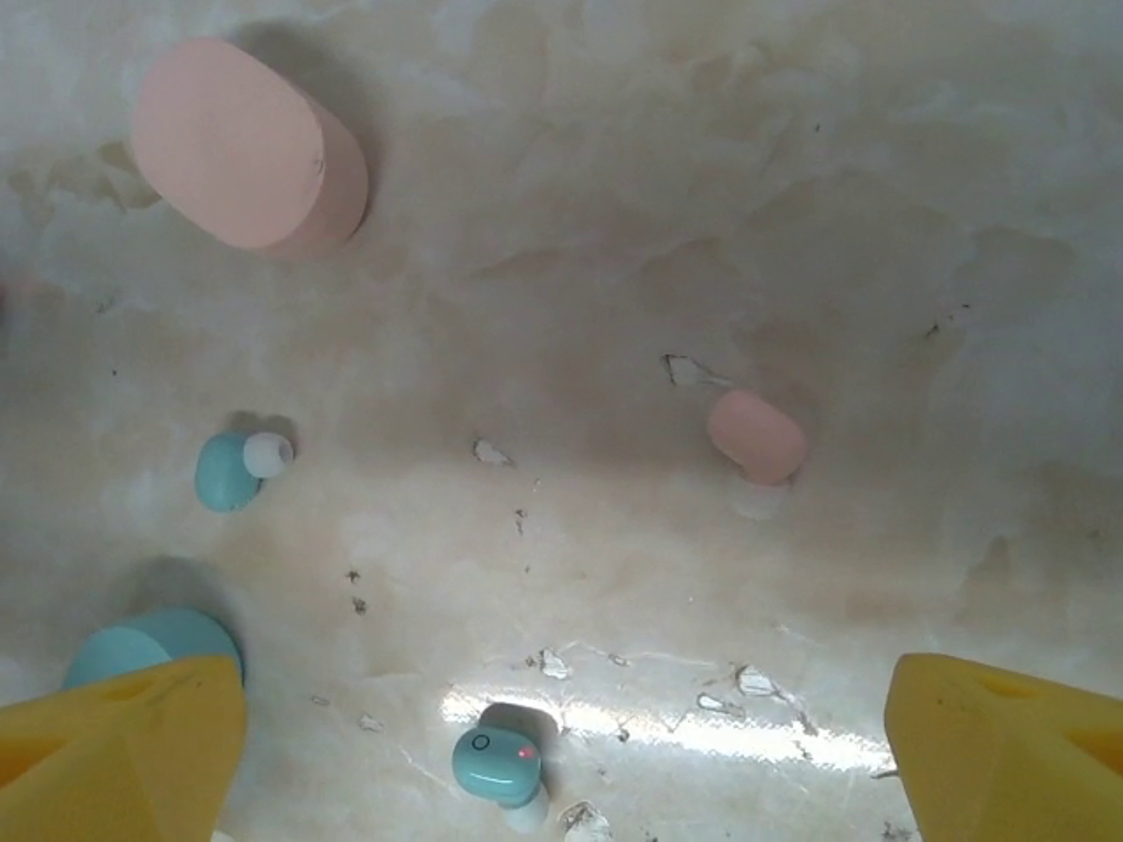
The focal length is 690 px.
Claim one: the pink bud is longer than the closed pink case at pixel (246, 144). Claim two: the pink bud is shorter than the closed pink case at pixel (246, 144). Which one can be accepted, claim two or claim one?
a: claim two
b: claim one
a
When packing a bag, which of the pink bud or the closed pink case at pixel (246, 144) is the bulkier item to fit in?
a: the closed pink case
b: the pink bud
a
